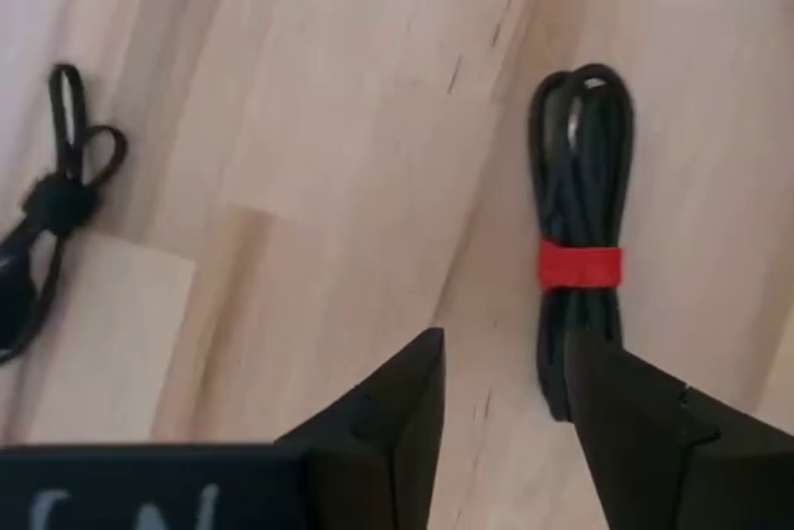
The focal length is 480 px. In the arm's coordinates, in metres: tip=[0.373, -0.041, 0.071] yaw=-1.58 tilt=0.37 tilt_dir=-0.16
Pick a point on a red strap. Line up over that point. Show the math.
Red strap: pixel (571, 267)
Spot straight below the gripper: (480, 322)
Offset right in the image ≈ 0.029 m
Offset up in the image ≈ 0.021 m
Image right, in the arm's axes = (cos(yaw), sin(yaw)) = (cos(-1.58), sin(-1.58)) = (-0.009, -1.000)
Image up, in the arm's axes = (-sin(yaw), cos(yaw)) = (1.000, -0.009)
Move = offset right · image right + offset up · image up = 0.029 · (-0.009, -1.000) + 0.021 · (1.000, -0.009) = (0.021, -0.029) m
New position = tip + move = (0.373, -0.041) + (0.021, -0.029) = (0.394, -0.070) m
Length of the move = √(0.021² + (-0.029)²) = 0.036 m
Already lined up (within 0.02 m)? 0.036 ≥ 0.02, so no
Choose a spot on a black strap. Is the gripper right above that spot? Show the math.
Black strap: pixel (61, 203)
Spot straight below the gripper: (480, 322)
Offset right in the image ≈ -0.149 m
Offset up in the image ≈ 0.044 m
Image right, in the arm's axes = (cos(yaw), sin(yaw)) = (cos(-1.58), sin(-1.58)) = (-0.009, -1.000)
Image up, in the arm's axes = (-sin(yaw), cos(yaw)) = (1.000, -0.009)
Move = offset right · image right + offset up · image up = -0.149 · (-0.009, -1.000) + 0.044 · (1.000, -0.009) = (0.045, 0.149) m
New position = tip + move = (0.373, -0.041) + (0.045, 0.149) = (0.418, 0.108) m
Length of the move = √(0.045² + 0.149²) = 0.156 m
Lined up (within 0.02 m)? 0.156 ≥ 0.02, so no
